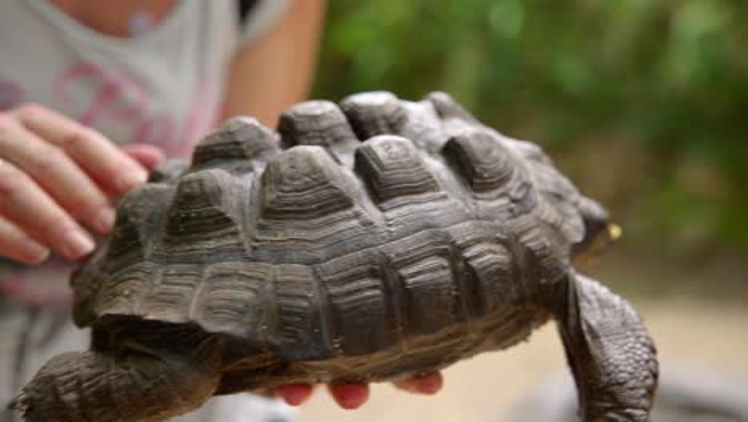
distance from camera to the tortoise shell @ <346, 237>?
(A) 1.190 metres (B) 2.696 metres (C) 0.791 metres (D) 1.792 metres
C
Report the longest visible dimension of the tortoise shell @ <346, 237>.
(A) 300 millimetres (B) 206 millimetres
A
